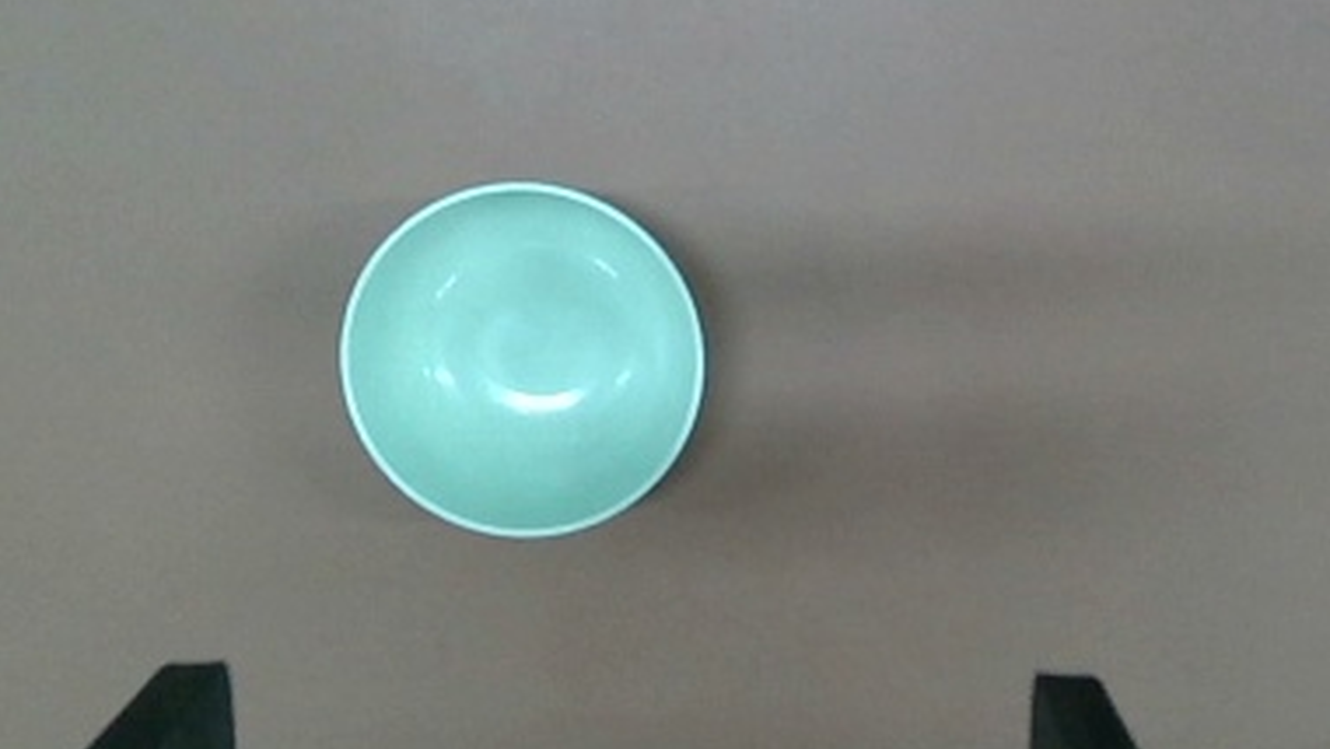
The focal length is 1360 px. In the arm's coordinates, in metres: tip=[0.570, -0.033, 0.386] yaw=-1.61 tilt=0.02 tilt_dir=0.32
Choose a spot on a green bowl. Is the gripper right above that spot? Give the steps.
Green bowl: pixel (519, 327)
Spot straight below the gripper: (704, 262)
Offset right in the image ≈ -0.074 m
Offset up in the image ≈ -0.024 m
Image right, in the arm's axes = (cos(yaw), sin(yaw)) = (cos(-1.61), sin(-1.61)) = (-0.039, -0.999)
Image up, in the arm's axes = (-sin(yaw), cos(yaw)) = (0.999, -0.039)
Move = offset right × image right + offset up × image up = -0.074 × (-0.039, -0.999) + (-0.024) × (0.999, -0.039) = (-0.021, 0.075) m
Goal = tip + move = (0.570, -0.033) + (-0.021, 0.075) = (0.549, 0.042) m
Length of the move = √((-0.021)² + 0.075²) = 0.078 m
Lined up (within 0.02 m)? 0.078 ≥ 0.02, so no
